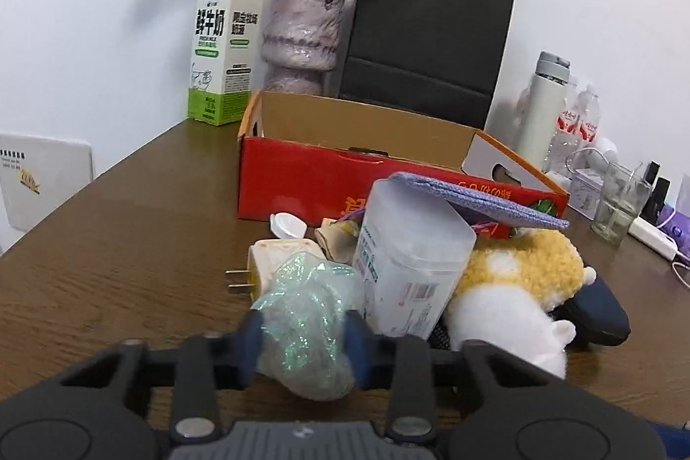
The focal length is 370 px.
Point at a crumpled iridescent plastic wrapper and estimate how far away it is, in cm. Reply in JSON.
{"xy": [304, 308], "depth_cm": 14.3}
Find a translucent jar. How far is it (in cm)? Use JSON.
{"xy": [413, 263], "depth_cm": 16.2}
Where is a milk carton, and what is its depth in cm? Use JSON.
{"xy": [222, 50], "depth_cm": 46.5}
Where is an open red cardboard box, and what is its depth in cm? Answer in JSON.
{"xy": [309, 179], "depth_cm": 29.3}
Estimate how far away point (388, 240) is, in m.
0.171
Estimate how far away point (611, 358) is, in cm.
20.7
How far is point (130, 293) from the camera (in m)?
0.208
